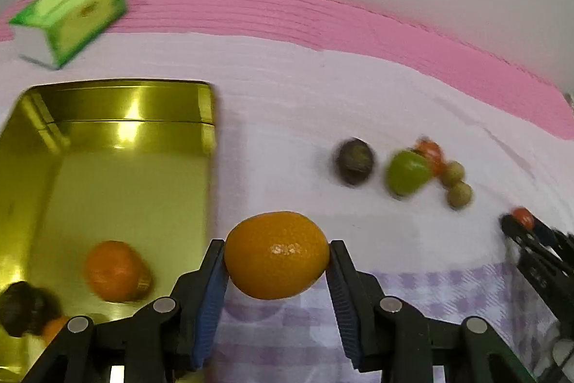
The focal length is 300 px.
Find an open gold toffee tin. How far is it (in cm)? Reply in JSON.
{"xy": [86, 114], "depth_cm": 21.2}
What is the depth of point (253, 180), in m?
0.220
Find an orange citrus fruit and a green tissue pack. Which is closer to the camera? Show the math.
Orange citrus fruit: pixel (276, 255), depth ≈ 10.0 cm
Green tissue pack: pixel (74, 17), depth ≈ 23.7 cm
Depths: 10.0 < 23.7
Closer to the camera: orange citrus fruit
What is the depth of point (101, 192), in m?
0.193
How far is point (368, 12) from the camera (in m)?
0.393
